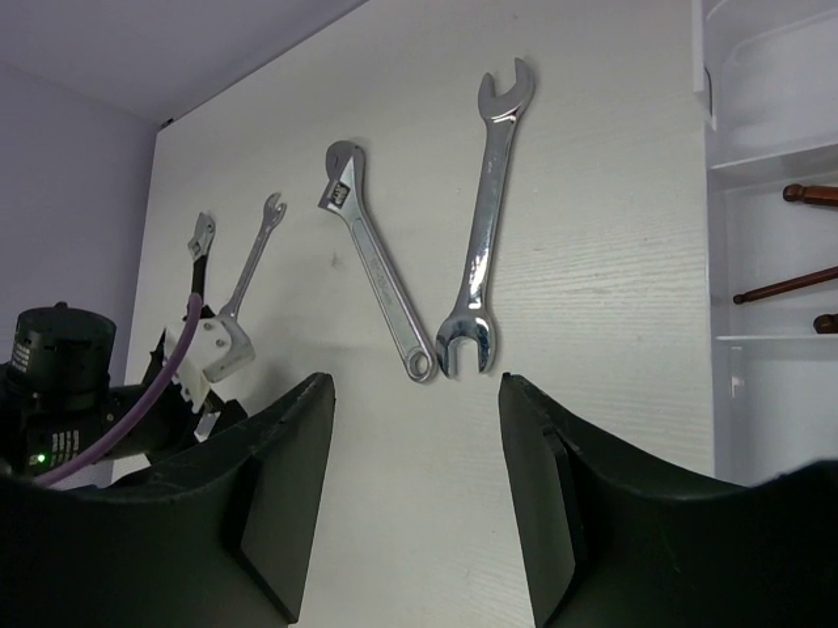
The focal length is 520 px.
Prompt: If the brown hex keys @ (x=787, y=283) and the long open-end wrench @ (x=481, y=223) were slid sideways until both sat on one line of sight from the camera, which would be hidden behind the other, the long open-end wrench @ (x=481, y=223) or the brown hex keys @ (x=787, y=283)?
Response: The long open-end wrench.

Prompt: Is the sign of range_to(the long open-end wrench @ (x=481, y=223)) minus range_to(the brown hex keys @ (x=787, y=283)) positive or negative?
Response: Positive.

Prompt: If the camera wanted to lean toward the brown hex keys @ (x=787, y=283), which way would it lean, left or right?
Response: Right.

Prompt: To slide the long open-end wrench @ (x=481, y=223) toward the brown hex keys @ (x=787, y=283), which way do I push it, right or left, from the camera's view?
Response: Right.

